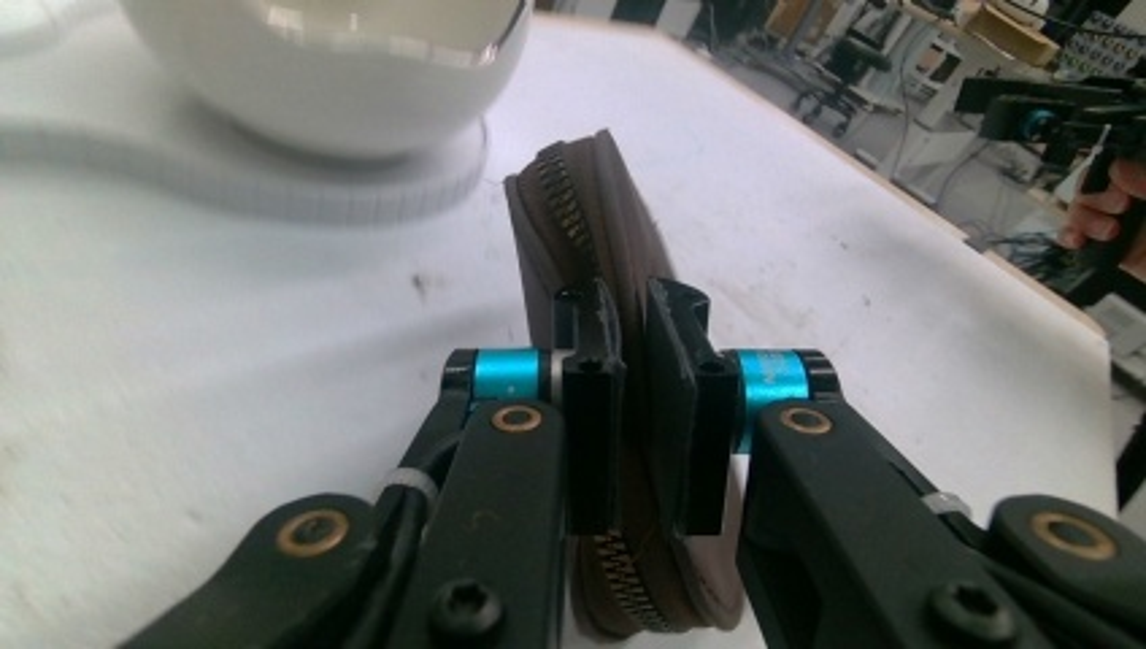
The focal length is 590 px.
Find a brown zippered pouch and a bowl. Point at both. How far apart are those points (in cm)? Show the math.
Brown zippered pouch: pixel (655, 580), depth ≈ 10.5 cm
Bowl: pixel (355, 79), depth ≈ 17.6 cm
Gap across the image ≈ 14.4 cm
Depth gap = 17.6 - 10.5 = 7.1 cm
Distance = sqrt(gap across the image^2 + depth gap^2) = sqrt(14.4^2 + 7.1^2) = 16.1 cm
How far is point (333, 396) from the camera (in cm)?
16.6
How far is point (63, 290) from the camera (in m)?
0.158
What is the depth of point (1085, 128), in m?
0.389
